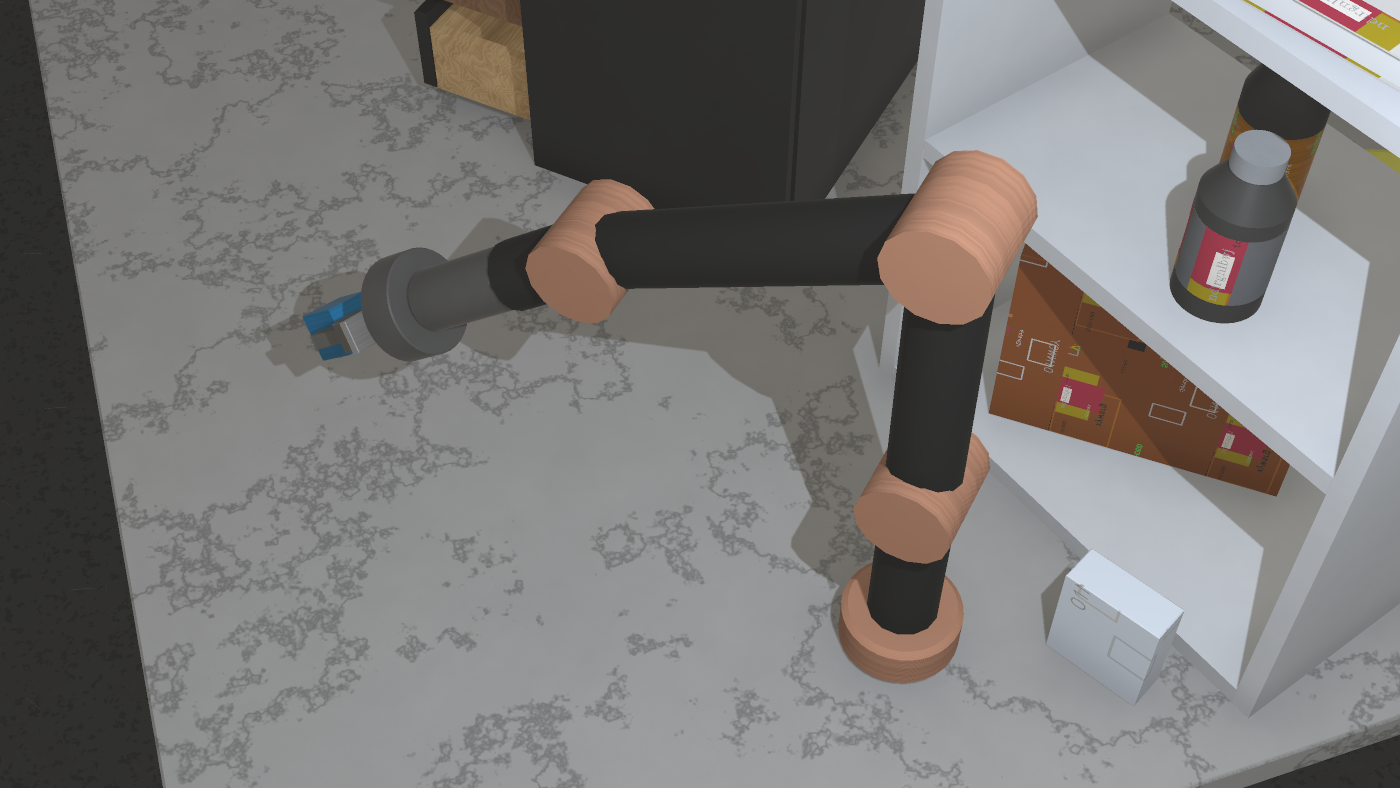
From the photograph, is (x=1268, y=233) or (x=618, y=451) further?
(x=618, y=451)

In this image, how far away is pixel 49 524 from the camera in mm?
1996

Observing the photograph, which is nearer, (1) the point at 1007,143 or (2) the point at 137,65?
(1) the point at 1007,143

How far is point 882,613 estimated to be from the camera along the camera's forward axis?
3.650 ft

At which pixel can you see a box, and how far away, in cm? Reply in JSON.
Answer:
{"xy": [1113, 626], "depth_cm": 109.2}

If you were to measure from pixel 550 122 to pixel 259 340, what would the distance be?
0.285 meters

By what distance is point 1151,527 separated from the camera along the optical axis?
1.200 meters

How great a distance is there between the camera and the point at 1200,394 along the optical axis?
117.2 cm

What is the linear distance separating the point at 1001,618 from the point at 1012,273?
27.8cm

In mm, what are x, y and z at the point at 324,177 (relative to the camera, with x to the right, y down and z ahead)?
(-305, -176, 1439)

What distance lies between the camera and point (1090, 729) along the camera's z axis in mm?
1117

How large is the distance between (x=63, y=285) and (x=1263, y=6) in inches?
68.85

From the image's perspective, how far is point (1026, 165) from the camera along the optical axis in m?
1.109

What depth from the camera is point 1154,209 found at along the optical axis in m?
1.084

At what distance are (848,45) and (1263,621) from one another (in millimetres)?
516

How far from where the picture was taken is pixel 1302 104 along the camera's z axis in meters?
0.991

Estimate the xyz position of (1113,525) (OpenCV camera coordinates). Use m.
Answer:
(0.280, 0.089, 1.201)

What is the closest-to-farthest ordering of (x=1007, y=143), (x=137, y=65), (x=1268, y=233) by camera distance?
(x=1268, y=233)
(x=1007, y=143)
(x=137, y=65)
